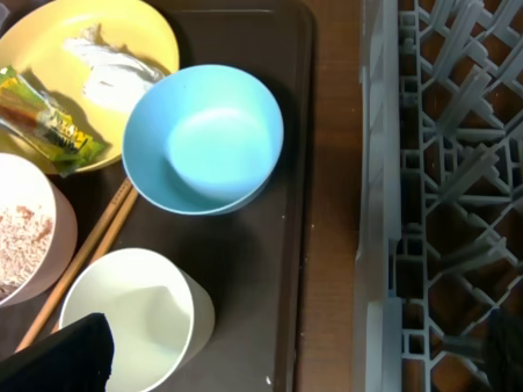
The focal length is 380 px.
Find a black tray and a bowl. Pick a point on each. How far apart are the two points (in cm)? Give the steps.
Black tray: at (235, 249), depth ≈ 29.3 cm
Bowl: at (204, 128), depth ≈ 31.6 cm
Difference in the image plane ≈ 10.4 cm
Depth difference = 31.6 − 29.3 = 2.3 cm
Distance = √(difference in the image plane² + depth difference²) = √(10.4² + 2.3²) = 10.7 cm
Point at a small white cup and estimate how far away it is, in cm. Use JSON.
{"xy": [132, 288], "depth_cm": 25.5}
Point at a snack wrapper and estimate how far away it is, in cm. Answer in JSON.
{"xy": [4, 98], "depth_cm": 32.6}
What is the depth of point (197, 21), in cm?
35.8
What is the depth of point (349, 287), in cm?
28.0
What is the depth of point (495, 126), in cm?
29.2
